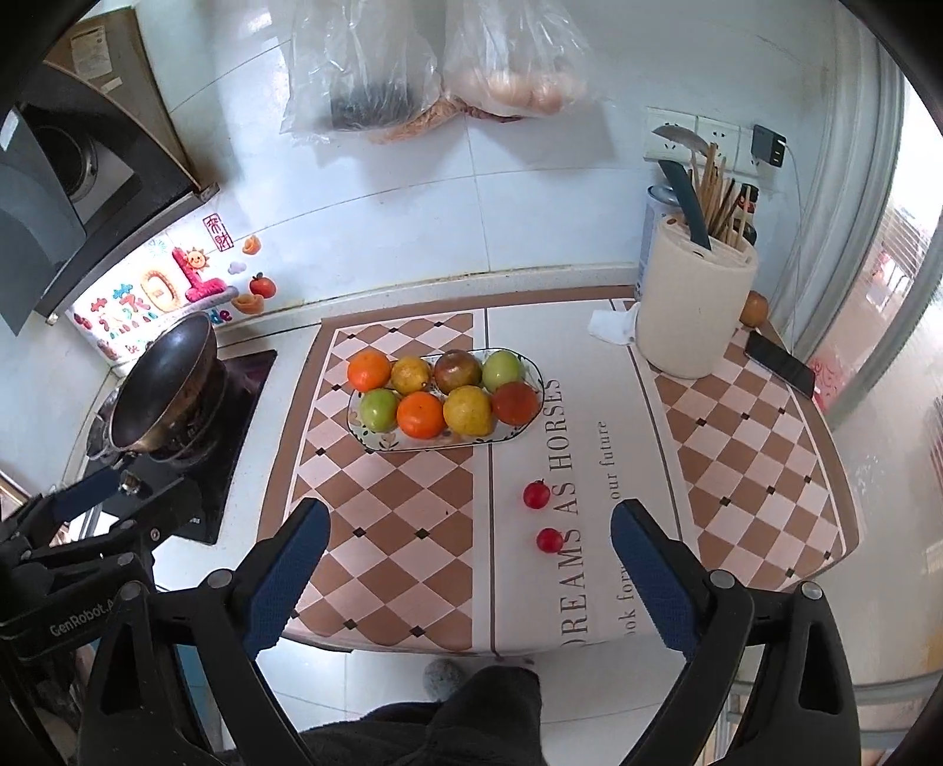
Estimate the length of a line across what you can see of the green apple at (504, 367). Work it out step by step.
True size ≈ 5.5 cm
Opposite edges: (482, 378), (519, 360)
Apparent size = √((519 - 482)² + (378 - 360)²) = 41 px
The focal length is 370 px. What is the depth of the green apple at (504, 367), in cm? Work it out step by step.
Depth = focal length · true size / apparent size = 370 · 5.5 / 41 = 49.6 cm
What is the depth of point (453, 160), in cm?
45.3
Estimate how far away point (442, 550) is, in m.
0.402
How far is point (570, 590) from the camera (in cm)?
35.2
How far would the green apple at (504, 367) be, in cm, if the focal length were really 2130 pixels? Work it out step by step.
Depth = focal length · true size / apparent size = 2130 · 5.5 / 41 = 285.7 cm
